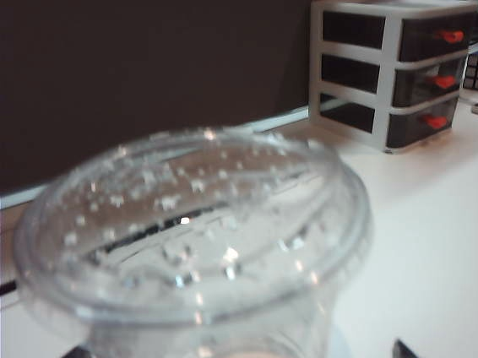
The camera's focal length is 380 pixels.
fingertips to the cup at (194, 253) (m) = 0.227
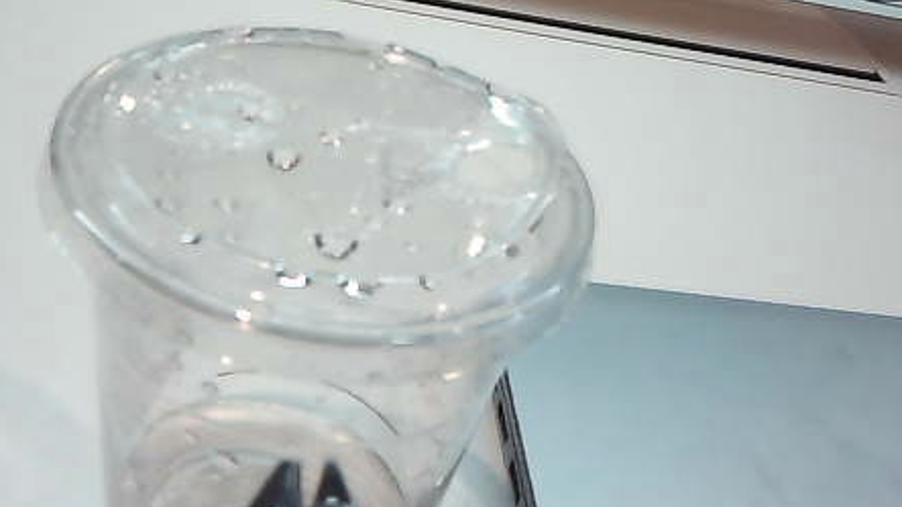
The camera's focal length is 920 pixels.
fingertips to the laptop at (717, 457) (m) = 0.227
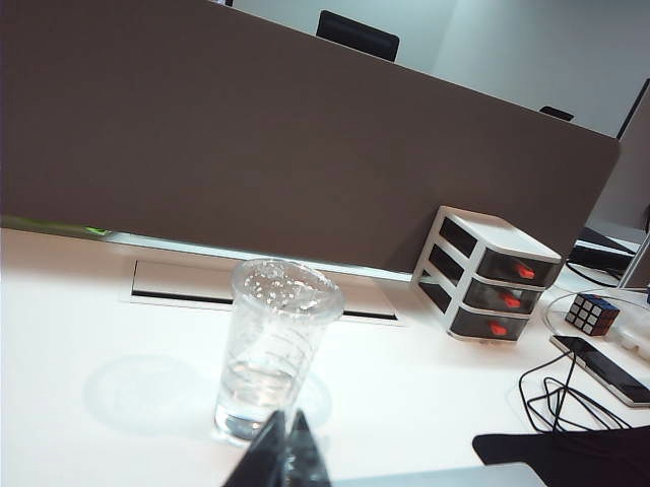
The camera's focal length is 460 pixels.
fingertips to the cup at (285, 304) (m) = 0.254
